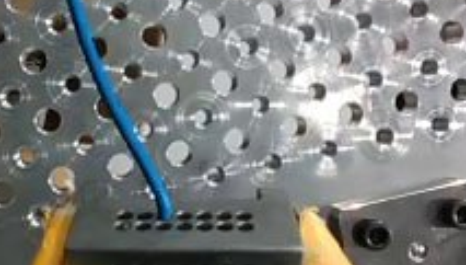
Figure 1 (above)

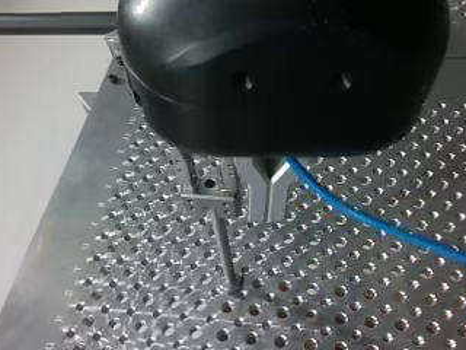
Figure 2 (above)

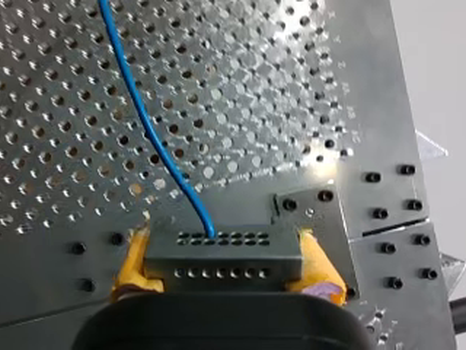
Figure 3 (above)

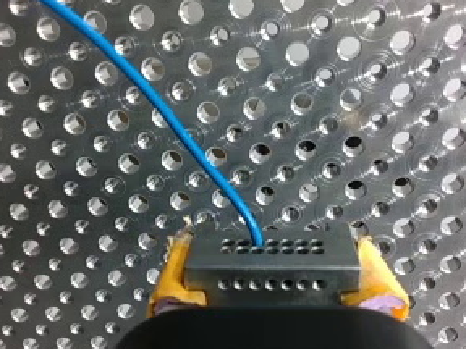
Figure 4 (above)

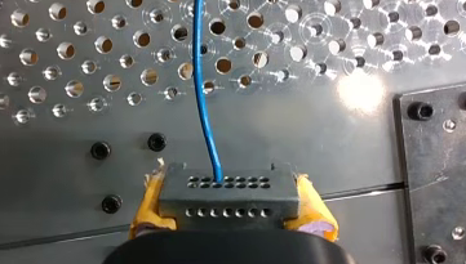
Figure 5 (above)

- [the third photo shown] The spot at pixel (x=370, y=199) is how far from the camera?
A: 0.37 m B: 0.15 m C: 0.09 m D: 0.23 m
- A
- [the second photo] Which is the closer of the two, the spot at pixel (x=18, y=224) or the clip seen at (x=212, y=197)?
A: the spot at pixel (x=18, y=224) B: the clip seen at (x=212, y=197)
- B
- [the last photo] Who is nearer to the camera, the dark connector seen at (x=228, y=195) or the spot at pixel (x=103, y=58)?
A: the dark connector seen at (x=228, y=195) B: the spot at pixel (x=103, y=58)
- A
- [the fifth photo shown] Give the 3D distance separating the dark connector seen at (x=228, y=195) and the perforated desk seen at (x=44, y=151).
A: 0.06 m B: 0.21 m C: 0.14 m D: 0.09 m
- C
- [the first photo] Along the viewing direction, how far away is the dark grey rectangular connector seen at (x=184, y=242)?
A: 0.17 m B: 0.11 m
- B
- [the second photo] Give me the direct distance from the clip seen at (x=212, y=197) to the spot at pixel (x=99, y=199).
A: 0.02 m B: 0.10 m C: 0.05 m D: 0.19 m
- D
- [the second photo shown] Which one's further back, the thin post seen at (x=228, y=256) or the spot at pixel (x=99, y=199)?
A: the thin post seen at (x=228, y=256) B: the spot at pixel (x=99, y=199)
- B
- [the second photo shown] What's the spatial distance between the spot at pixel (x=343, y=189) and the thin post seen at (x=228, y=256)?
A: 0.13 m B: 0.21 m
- A
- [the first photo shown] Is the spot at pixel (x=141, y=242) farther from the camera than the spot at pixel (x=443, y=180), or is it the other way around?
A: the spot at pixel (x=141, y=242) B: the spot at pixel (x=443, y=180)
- B
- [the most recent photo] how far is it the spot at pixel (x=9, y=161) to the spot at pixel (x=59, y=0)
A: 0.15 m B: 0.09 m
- B
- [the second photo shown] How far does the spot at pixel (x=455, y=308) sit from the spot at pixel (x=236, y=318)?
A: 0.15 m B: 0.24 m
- A
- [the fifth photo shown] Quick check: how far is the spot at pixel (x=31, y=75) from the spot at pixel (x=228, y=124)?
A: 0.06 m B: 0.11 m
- B
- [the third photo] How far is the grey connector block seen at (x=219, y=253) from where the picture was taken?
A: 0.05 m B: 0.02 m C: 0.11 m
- C
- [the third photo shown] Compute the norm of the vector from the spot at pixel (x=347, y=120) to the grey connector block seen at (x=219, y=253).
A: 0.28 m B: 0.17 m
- A
